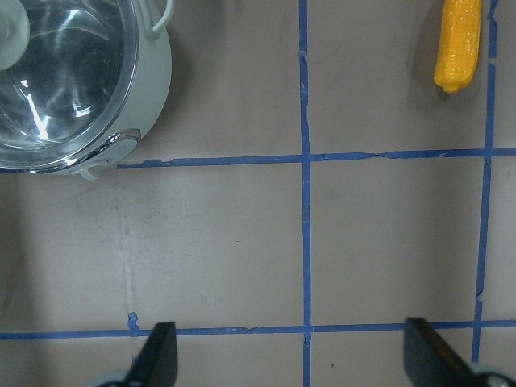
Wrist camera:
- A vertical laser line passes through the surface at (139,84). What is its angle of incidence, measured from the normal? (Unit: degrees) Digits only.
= 87
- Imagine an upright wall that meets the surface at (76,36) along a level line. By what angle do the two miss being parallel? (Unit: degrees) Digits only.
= 76
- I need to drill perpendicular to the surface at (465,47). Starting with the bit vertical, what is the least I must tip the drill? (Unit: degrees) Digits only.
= 2
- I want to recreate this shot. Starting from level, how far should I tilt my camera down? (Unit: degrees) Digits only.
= 81
